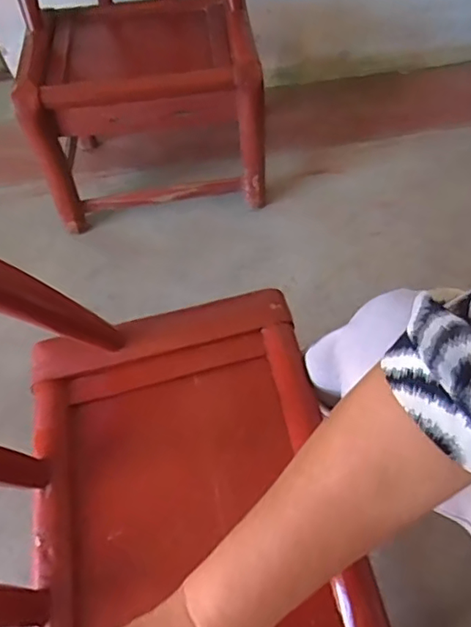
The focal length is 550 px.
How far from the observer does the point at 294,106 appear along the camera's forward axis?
43.82 inches

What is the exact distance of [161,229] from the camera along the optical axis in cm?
101.3

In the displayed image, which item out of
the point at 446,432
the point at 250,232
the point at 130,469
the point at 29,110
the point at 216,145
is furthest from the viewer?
the point at 216,145

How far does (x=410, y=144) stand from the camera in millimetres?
1100

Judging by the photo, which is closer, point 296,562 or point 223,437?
point 296,562

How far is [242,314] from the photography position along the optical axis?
57.3cm

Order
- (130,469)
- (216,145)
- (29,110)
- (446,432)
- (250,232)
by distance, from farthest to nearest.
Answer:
1. (216,145)
2. (250,232)
3. (29,110)
4. (130,469)
5. (446,432)

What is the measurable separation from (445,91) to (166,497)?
1.063 metres

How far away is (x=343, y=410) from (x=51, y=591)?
0.295m

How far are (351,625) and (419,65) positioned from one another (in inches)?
46.86

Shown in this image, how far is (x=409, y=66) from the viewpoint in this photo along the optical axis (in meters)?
1.216

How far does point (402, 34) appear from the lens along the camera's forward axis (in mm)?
1142

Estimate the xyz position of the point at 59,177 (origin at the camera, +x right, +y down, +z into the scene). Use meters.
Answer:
(-0.288, -0.228, 0.908)

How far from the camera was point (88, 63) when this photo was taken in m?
0.920

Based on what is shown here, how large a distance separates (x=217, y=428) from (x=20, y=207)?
737 millimetres

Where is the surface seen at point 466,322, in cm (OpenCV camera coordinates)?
(12.0, 0.4, 27.6)

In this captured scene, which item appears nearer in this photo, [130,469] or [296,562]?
[296,562]

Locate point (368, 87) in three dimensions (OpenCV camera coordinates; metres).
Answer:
(0.301, -0.514, 1.163)

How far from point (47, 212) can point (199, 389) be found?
0.658m

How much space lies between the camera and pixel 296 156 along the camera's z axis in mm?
1069

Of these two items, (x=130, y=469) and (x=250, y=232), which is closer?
(x=130, y=469)

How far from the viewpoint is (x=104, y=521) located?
0.489m

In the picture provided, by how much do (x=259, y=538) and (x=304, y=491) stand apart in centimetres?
3.1
